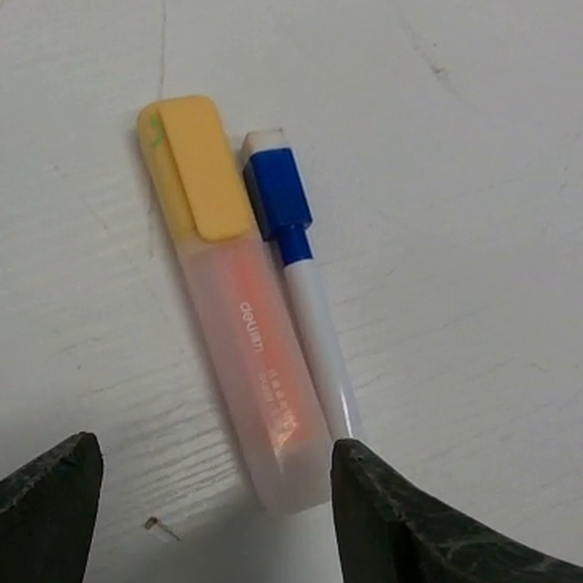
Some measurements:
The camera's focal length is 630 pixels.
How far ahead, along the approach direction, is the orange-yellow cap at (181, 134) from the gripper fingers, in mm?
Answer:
77 millimetres
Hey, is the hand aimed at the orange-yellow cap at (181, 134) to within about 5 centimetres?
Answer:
yes
